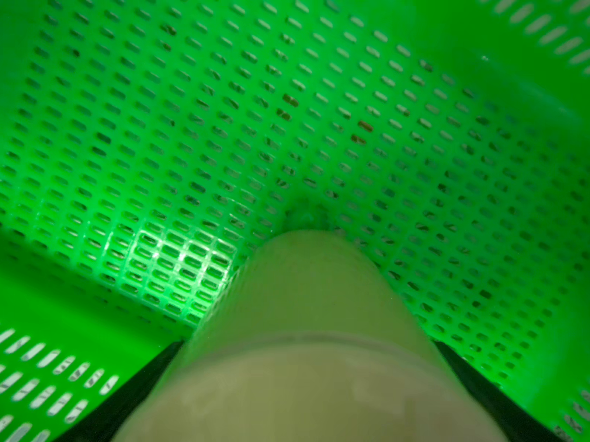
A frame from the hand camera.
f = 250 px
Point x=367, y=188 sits 11.9 cm from the camera.
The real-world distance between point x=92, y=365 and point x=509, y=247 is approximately 21.5 cm.
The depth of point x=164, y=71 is 11.4 cm.
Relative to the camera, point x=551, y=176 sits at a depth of 11.4 cm.
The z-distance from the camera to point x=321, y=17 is 10.6 cm.
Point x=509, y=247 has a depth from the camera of 12.2 cm.
